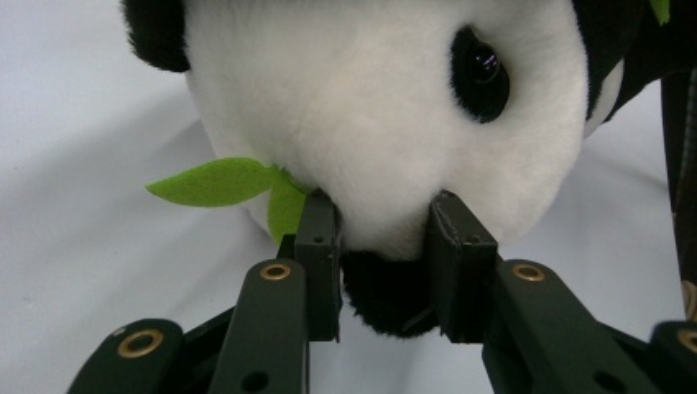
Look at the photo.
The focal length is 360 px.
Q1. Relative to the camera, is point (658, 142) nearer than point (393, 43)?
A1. no

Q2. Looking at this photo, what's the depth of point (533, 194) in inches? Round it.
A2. 4 inches

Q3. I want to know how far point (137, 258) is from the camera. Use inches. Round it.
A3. 5 inches

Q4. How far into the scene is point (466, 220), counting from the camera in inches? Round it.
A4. 3 inches

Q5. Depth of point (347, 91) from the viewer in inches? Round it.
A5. 4 inches

